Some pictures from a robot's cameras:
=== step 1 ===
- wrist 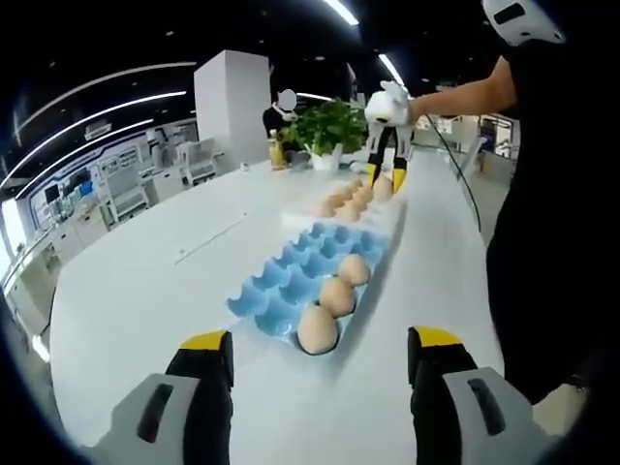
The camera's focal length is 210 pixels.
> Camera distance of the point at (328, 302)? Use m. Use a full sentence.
Looking through the camera, the point at (328, 302) is about 0.215 meters away.
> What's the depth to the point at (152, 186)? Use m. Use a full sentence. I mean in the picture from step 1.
Measured from the camera, the point at (152, 186) is 1.804 meters away.
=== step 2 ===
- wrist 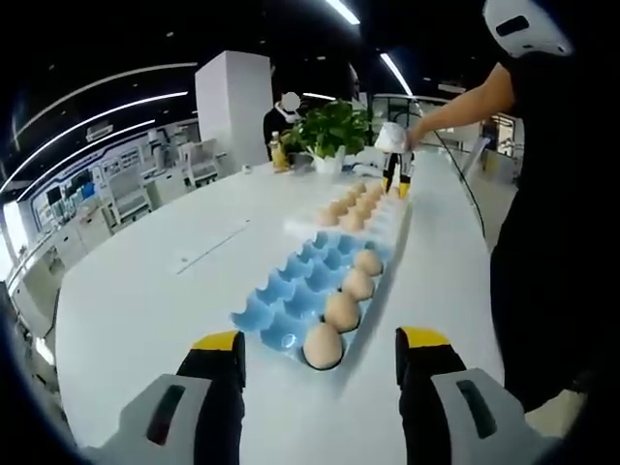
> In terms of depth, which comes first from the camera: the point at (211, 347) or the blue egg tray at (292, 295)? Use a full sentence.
Depth-wise, of the point at (211, 347) and the blue egg tray at (292, 295), the nearer is the point at (211, 347).
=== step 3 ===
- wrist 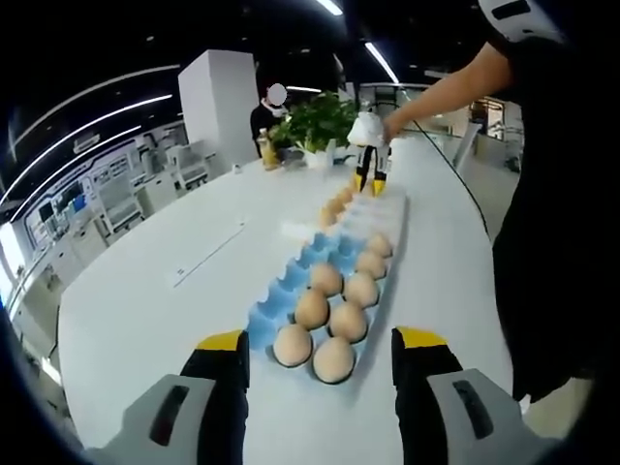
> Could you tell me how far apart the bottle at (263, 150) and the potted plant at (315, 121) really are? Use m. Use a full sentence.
The direct distance between the bottle at (263, 150) and the potted plant at (315, 121) works out to 0.333 meters.
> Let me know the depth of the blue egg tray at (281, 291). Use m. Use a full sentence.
Looking through the camera, the blue egg tray at (281, 291) is about 0.265 meters away.
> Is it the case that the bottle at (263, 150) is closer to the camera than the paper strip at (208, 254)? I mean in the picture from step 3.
No
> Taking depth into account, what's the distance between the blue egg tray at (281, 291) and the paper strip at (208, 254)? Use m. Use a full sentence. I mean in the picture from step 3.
The direct distance between the blue egg tray at (281, 291) and the paper strip at (208, 254) works out to 0.234 meters.
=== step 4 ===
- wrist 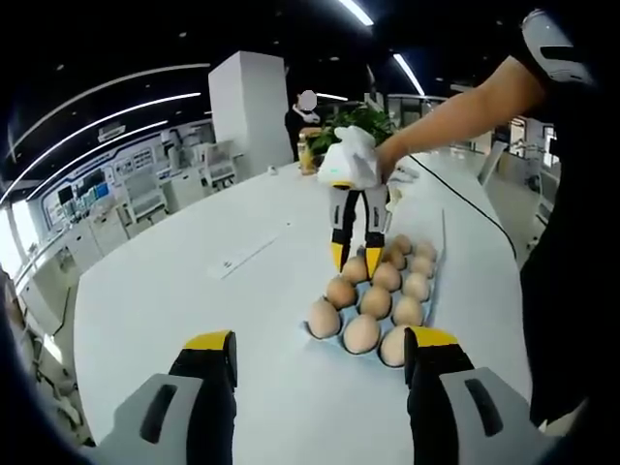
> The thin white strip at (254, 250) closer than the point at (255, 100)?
Yes
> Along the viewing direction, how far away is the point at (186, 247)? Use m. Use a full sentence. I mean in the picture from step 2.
The camera sees the point at (186, 247) at a depth of 0.437 meters.
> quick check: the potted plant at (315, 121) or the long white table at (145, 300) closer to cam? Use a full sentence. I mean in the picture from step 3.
Between the potted plant at (315, 121) and the long white table at (145, 300), the lens is nearest to the long white table.
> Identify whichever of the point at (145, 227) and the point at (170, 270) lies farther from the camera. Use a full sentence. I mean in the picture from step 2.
Of the two, the point at (145, 227) and the point at (170, 270), the farther is the point at (145, 227).
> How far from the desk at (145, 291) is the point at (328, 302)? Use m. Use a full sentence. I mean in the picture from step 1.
The point at (328, 302) and the desk at (145, 291) are 0.342 meters apart.
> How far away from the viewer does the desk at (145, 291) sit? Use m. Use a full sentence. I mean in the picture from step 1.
The desk at (145, 291) appears at a camera distance of 0.277 meters.
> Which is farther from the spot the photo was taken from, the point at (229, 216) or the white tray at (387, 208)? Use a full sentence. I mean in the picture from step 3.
Of the point at (229, 216) and the white tray at (387, 208), the more distant from the viewpoint is the point at (229, 216).
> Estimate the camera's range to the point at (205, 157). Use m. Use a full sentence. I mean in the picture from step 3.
The distance between the lens and the point at (205, 157) is 2.437 meters.
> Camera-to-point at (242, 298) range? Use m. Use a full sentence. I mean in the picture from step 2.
The distance from the camera to the point at (242, 298) is 0.295 meters.
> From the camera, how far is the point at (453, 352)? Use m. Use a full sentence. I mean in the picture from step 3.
The point at (453, 352) appears at a camera distance of 0.175 meters.
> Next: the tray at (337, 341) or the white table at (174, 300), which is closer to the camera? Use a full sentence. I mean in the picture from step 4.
Of the tray at (337, 341) and the white table at (174, 300), the lower depth value goes to the tray.
